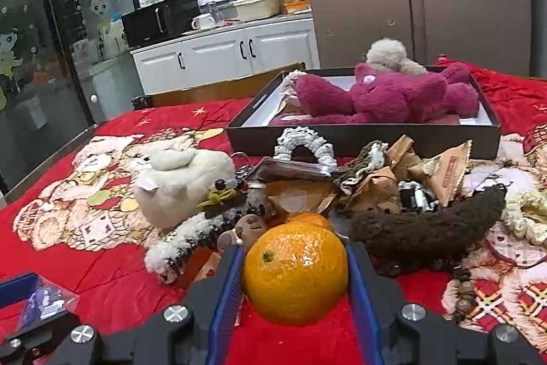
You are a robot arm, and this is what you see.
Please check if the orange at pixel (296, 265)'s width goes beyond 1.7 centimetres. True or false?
true
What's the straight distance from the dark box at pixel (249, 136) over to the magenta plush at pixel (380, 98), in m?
It's about 0.153 metres.
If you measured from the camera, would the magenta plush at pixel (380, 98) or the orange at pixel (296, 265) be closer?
The orange, by the look of it.
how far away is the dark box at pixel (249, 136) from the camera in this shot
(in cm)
36.8 centimetres from the camera.
